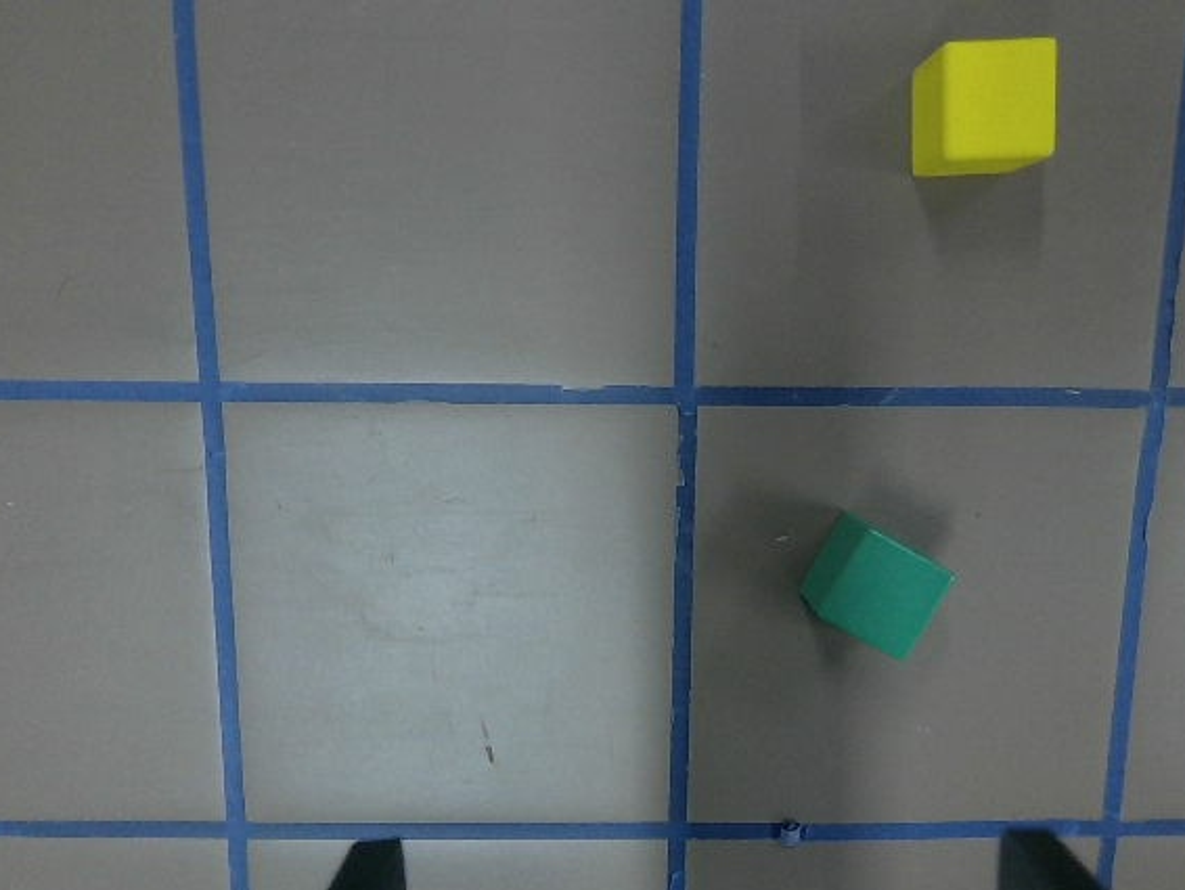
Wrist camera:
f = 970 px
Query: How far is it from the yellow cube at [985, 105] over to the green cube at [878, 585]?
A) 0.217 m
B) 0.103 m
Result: A
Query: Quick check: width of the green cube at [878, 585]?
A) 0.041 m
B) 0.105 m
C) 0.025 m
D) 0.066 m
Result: D
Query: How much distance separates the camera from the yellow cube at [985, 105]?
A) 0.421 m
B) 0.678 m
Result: A
